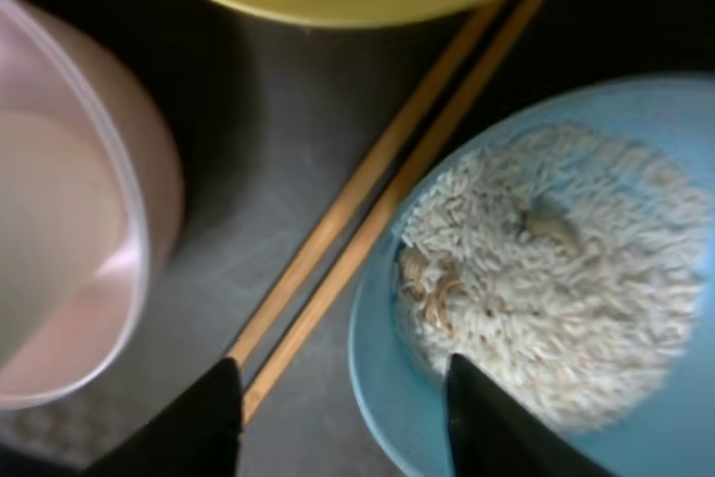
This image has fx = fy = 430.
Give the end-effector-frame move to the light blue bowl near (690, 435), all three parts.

I'd say 11.6cm to the right, 4.5cm down and 2.8cm forward.

